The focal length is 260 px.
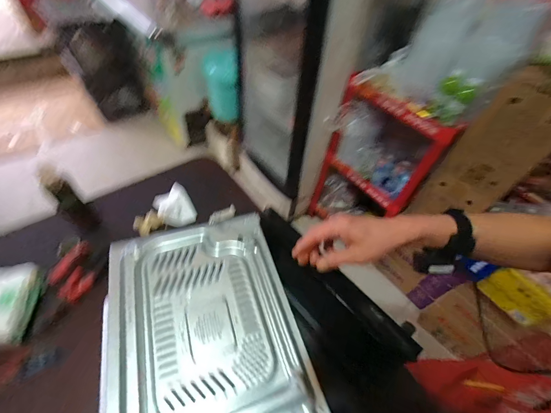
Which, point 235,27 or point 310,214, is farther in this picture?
point 310,214

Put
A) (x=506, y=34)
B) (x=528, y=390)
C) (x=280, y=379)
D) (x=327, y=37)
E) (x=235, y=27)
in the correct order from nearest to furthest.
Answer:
(x=280, y=379), (x=528, y=390), (x=506, y=34), (x=327, y=37), (x=235, y=27)

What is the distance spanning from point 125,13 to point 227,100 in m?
0.941

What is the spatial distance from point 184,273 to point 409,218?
0.362 metres

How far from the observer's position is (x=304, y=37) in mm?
1133

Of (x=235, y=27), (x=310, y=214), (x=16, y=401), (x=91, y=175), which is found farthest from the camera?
(x=91, y=175)

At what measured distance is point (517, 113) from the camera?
770 millimetres

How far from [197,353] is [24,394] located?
546mm

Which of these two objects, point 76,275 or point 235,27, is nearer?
point 76,275

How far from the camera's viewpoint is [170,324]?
370 millimetres

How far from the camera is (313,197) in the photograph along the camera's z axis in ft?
5.109

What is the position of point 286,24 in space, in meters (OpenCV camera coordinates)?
(0.048, -0.783, 1.127)

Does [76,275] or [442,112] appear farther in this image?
[442,112]

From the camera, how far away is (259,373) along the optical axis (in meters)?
0.340

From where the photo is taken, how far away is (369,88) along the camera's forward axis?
100.9cm

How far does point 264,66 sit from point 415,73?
2.428 ft

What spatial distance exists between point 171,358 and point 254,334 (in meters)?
0.112

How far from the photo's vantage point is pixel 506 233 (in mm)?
362

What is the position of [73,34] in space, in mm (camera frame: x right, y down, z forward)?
(-1438, -1228, 1867)

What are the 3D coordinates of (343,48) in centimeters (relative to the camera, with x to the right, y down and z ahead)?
(30.9, -71.9, 118.8)

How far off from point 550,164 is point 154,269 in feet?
4.342

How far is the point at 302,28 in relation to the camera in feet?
3.583

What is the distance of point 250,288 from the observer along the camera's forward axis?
41.5 centimetres
